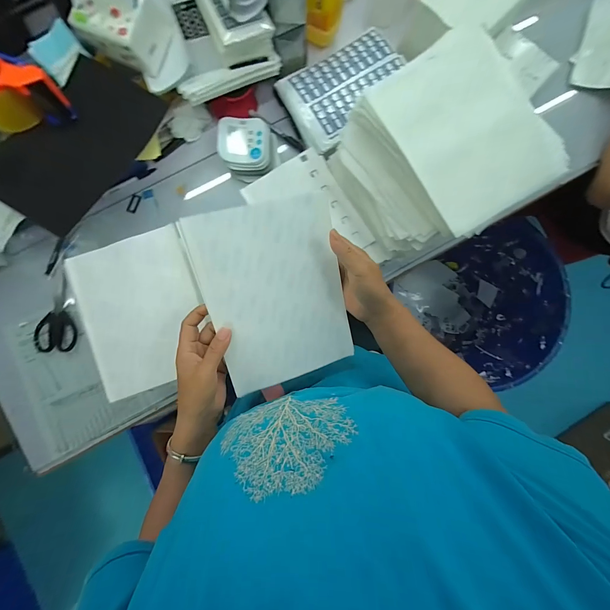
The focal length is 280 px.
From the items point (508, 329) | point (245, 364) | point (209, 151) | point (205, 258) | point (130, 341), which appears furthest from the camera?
point (508, 329)

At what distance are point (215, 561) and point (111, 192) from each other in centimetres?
65.5

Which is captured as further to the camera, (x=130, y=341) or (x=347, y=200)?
(x=347, y=200)

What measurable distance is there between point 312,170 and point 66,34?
0.50m

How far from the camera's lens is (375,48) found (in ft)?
1.86

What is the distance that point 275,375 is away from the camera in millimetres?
363

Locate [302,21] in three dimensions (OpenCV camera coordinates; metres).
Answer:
(-0.005, -0.517, 0.503)

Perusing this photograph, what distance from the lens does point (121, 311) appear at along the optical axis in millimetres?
411

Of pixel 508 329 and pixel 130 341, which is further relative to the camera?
pixel 508 329

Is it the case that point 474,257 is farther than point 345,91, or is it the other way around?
point 474,257

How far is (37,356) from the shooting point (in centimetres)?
53.5

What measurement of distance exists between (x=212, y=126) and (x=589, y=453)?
1874 mm

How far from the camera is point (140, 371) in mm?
410

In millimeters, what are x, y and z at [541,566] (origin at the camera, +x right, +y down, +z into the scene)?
(142, 158, 166)

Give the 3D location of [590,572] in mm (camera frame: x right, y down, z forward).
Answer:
(163, 152, 157)

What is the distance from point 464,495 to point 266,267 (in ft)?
0.93

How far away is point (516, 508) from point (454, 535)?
49 mm

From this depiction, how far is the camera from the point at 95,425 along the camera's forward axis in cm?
54.7

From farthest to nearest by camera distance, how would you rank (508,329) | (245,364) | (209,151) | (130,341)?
(508,329)
(209,151)
(130,341)
(245,364)

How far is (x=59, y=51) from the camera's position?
19.40 inches

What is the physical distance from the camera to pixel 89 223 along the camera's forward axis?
56.6cm

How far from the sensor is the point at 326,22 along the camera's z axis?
1.854 feet

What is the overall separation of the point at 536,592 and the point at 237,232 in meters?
0.36
